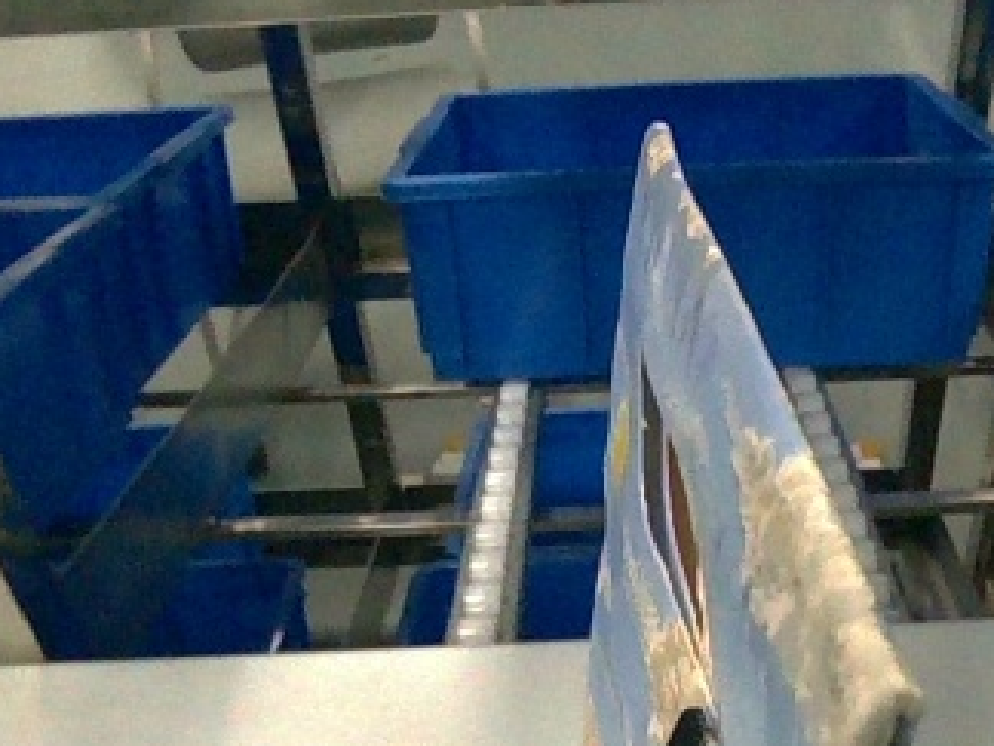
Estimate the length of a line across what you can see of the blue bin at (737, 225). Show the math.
Actual size ≈ 45.3 cm
Endpoints: (405, 237), (993, 217)
Size in pixels = √((993 − 405)² + (237 − 217)²) = 588 px
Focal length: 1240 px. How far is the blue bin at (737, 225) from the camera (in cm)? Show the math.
Depth = focal length × actual size / size in pixels = 1240 × 45.3 / 588 = 95.5 cm
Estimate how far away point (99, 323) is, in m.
0.875
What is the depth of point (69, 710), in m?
0.614
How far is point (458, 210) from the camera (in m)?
0.946
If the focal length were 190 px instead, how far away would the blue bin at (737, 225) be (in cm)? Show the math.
Depth = focal length × actual size / size in pixels = 190 × 45.3 / 588 = 14.6 cm
